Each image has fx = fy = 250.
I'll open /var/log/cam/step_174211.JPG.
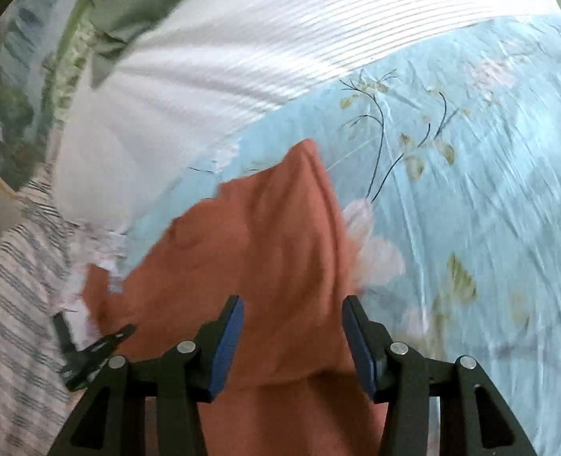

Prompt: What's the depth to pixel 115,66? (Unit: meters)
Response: 0.276

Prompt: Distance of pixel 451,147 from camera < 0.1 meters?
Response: No

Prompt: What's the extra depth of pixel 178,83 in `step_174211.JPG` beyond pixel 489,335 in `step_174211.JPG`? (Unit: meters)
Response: 0.234

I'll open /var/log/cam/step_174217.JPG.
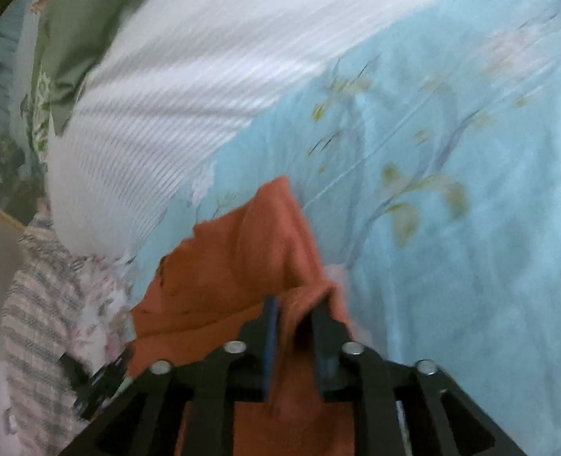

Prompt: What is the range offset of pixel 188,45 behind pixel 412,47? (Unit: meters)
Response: 0.075

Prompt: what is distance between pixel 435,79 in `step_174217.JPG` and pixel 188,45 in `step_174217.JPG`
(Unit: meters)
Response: 0.278

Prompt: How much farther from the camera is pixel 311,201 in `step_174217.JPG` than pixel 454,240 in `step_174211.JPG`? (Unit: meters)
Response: 0.062

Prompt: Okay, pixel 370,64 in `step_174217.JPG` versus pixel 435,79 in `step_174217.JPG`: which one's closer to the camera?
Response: pixel 435,79 in `step_174217.JPG`

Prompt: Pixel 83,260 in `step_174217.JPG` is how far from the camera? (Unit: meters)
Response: 0.659

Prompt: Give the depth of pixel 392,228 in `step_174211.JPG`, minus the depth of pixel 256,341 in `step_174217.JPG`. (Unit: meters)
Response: 0.088

